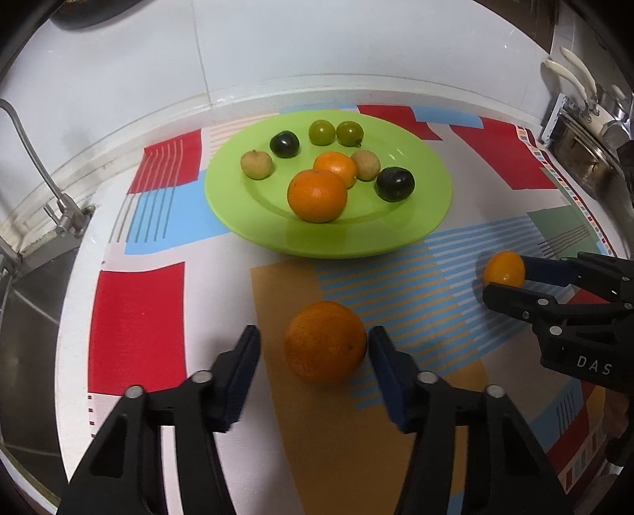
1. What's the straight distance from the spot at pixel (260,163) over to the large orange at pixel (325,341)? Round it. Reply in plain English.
About 16 centimeters.
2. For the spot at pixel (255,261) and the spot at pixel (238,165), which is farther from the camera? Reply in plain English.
Looks like the spot at pixel (238,165).
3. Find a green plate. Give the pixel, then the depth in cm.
(431,209), 16 centimeters
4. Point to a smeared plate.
I don't see any smeared plate in this image.
